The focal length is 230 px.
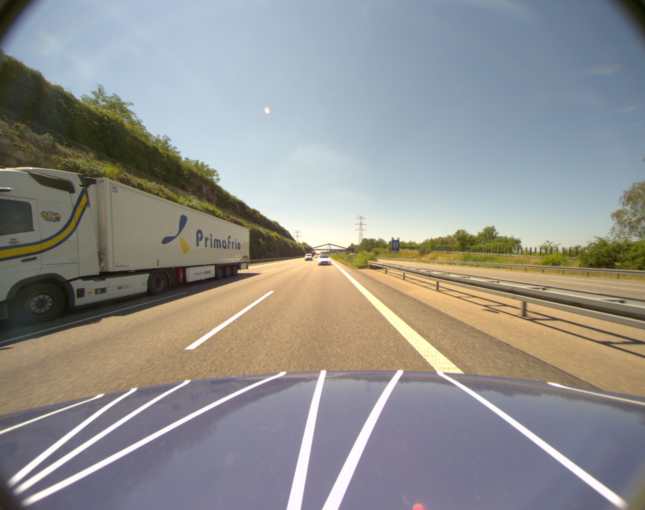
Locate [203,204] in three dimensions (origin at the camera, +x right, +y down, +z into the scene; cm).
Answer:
(-1743, -763, 3286)

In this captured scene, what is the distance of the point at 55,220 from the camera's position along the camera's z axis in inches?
228

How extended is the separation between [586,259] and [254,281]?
32216 millimetres

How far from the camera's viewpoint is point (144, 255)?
8.50 m

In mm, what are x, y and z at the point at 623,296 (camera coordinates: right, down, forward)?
(12731, 1650, 9621)

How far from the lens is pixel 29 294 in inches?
206

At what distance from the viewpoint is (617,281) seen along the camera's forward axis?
17.1m

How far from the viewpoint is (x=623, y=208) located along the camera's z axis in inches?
1068

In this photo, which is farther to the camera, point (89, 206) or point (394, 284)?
point (394, 284)

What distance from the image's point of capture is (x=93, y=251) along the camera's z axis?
266 inches

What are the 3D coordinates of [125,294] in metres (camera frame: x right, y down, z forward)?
(-6.75, 1.25, 7.73)

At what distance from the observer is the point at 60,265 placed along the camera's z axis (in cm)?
587

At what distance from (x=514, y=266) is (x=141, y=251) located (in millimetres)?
34723

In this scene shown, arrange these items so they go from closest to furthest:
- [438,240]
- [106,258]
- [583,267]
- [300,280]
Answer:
[106,258], [300,280], [583,267], [438,240]

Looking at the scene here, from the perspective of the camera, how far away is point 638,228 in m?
26.8

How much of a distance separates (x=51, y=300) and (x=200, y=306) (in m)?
3.34

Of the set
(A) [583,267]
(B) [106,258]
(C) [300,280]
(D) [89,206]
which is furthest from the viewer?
(A) [583,267]

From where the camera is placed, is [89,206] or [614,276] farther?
[614,276]

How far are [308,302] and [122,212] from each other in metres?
6.97

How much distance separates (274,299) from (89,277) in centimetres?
544

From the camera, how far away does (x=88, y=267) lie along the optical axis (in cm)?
659

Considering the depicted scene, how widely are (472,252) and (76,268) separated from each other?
172 ft

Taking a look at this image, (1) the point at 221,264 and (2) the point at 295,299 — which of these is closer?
(2) the point at 295,299
